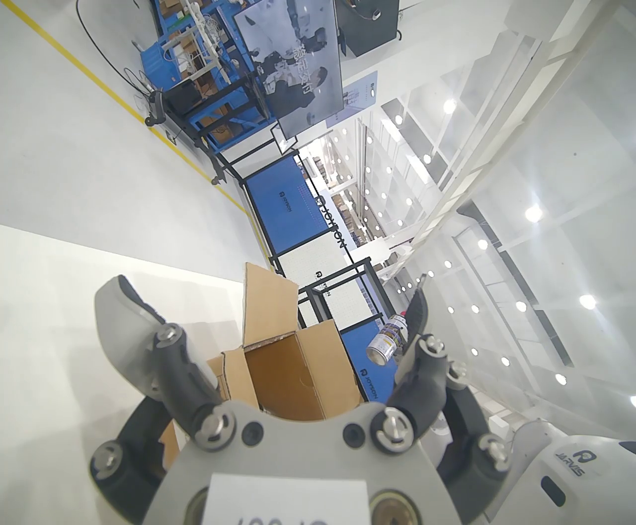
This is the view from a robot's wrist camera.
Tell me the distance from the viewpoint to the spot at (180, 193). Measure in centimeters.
201 cm
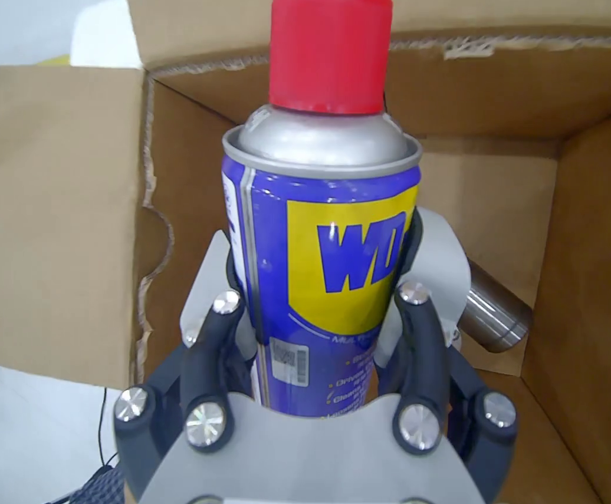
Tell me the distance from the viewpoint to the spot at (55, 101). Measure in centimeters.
18 cm
